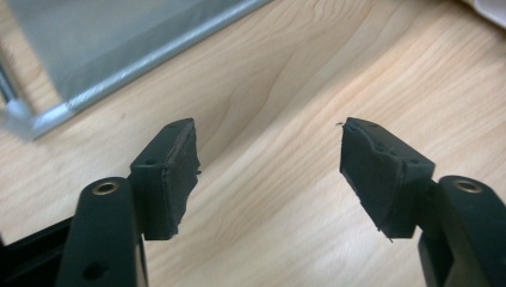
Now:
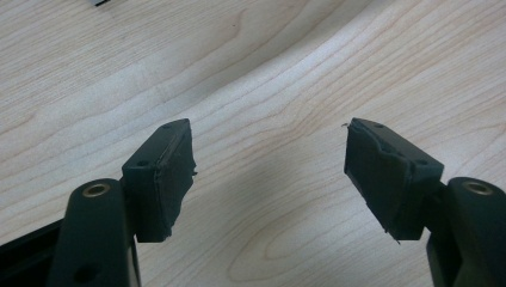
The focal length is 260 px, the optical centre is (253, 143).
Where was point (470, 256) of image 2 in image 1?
on the gripper
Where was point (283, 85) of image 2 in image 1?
[206, 200]
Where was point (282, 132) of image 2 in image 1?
[207, 245]
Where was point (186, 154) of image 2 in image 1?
on the gripper
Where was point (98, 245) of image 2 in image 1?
on the gripper
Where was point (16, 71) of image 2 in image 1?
out of view
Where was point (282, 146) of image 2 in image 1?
[208, 259]
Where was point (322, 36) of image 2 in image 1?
[239, 149]
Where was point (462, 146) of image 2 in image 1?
[367, 239]
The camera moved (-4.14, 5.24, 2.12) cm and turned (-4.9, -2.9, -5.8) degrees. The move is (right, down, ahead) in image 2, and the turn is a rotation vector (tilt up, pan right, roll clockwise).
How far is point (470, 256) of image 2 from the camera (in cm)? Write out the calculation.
Same point in image 1: it moves with the camera, so can't triangulate
Estimated depth: about 5.3 cm
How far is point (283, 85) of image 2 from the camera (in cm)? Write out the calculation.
Same point in image 1: (206, 200)
Lens distortion: small
With the camera's turn undone = (206, 200) rotated by (4.9, 2.9, 5.8) degrees = (216, 172)
Shift in y = 172 - 85 = 87 px
Pixels from centre = 172 - 143 = 29 px
Depth = (focal length * move down - pixels from centre * move ahead) / shift = (260 * 5.24 - 29 * 2.12) / 87 = (1362.4 - 61.48) / 87 = 1300.92 / 87 = 15.0 cm
